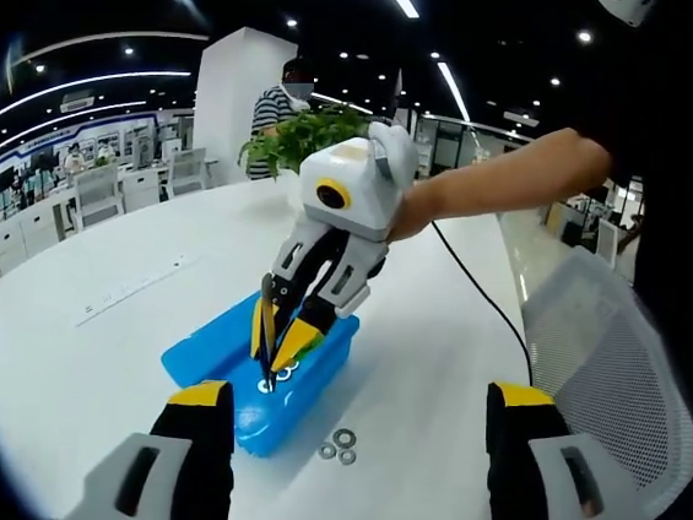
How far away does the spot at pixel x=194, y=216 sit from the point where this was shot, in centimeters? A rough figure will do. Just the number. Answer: 68
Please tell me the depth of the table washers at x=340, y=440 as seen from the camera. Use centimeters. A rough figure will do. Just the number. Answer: 18
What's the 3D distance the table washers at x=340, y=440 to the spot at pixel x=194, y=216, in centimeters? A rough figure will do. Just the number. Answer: 73
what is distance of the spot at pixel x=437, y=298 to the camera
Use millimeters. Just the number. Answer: 404
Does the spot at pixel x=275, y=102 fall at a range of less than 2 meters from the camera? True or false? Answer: True
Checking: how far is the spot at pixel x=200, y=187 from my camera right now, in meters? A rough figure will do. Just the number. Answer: 2.49
